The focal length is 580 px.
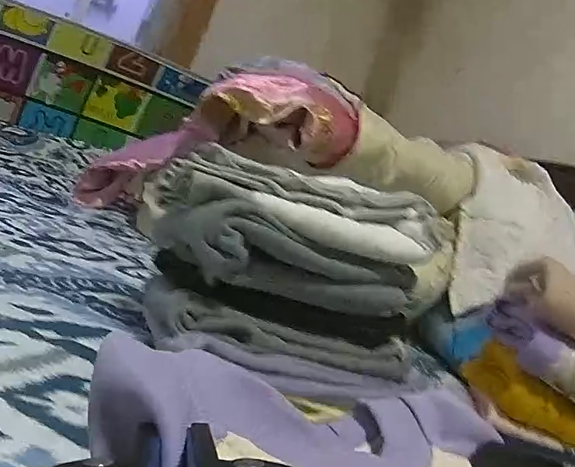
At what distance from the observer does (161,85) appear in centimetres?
168.3

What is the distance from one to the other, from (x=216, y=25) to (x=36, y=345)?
61.83 inches

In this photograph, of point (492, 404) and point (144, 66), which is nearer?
point (492, 404)

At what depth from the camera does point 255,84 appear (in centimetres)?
89.5

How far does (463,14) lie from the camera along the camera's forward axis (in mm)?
1899

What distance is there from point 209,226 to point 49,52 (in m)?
1.331

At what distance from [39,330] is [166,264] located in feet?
0.415

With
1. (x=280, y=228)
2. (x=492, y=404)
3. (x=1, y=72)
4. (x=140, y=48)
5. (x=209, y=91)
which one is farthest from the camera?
(x=140, y=48)

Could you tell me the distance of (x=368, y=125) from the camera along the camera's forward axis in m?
0.885

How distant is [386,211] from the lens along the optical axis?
1.723ft

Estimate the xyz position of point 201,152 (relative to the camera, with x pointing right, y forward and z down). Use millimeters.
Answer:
(-68, 464, -66)

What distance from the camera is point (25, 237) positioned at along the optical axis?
0.712 m

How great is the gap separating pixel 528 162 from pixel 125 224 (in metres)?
0.856

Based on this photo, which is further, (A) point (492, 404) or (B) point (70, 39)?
(B) point (70, 39)

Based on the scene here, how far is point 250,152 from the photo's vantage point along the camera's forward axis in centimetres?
99.3

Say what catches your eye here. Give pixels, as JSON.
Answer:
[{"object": "sweatshirt", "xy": [251, 416]}]

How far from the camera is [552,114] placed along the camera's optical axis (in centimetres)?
152.5

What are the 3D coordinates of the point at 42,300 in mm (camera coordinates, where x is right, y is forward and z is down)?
(-226, 499, 60)
